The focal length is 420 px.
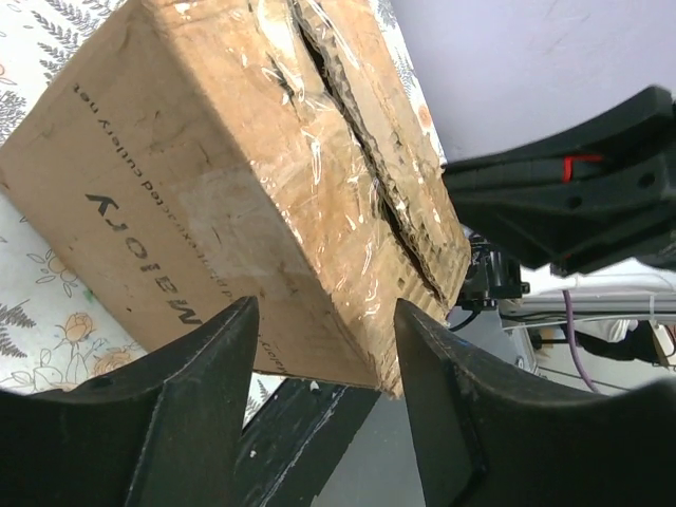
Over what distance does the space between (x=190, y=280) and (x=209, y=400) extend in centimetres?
10.9

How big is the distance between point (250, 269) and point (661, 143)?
0.207 m

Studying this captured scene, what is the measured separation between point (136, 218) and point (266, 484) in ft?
0.984

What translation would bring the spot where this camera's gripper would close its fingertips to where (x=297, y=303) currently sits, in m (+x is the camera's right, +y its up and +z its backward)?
(-0.011, 0.001, -0.007)

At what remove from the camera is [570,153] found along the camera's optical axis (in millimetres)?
228

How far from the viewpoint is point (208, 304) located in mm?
197

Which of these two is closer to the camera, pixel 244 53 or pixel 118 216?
pixel 244 53

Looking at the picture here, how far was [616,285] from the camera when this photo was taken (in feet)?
2.300

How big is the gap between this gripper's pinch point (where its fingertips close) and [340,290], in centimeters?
0.8

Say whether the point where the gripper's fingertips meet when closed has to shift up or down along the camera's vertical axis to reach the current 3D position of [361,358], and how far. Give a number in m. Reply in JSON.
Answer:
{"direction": "down", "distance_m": 0.020}

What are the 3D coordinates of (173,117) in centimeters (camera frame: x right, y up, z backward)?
(-4.7, 4.2, -12.5)

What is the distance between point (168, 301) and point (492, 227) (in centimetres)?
19.5

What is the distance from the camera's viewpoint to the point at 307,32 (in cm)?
14.6

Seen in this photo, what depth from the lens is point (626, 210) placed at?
19.6 cm

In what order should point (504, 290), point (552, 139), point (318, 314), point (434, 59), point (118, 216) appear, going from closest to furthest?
point (318, 314) < point (118, 216) < point (552, 139) < point (504, 290) < point (434, 59)

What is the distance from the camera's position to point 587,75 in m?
0.578

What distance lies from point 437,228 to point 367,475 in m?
0.384

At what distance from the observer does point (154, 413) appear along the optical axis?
0.204 ft

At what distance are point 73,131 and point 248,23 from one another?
0.277 ft

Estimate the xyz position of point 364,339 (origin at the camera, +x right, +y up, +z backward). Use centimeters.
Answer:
(1.3, -3.1, -15.5)

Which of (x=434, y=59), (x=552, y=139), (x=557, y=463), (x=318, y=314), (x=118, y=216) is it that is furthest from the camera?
(x=434, y=59)

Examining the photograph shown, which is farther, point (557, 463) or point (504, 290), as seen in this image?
point (504, 290)

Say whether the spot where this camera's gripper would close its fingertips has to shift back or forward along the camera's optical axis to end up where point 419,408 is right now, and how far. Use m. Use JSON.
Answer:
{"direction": "back", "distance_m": 0.044}

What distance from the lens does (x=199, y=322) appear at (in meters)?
0.218

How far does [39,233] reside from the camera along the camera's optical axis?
26.2cm

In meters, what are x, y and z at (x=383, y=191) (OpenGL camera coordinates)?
(0.022, 0.027, -0.172)
